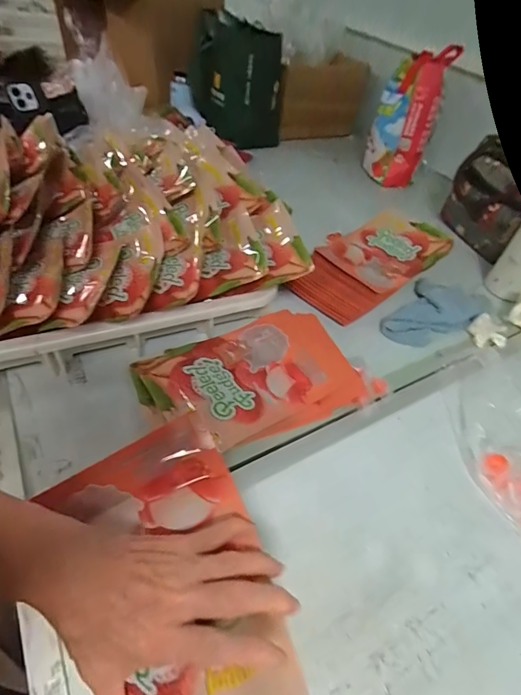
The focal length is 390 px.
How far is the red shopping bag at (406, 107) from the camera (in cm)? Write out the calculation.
Edge pixels: (448, 45), (393, 187)
Physical span ≈ 37.3 cm
Span in the image = √((448 - 393)² + (187 - 45)²) = 152 px
Distance = focal length × physical span / span in the image = 390 × 37.3 / 152 = 95.7 cm
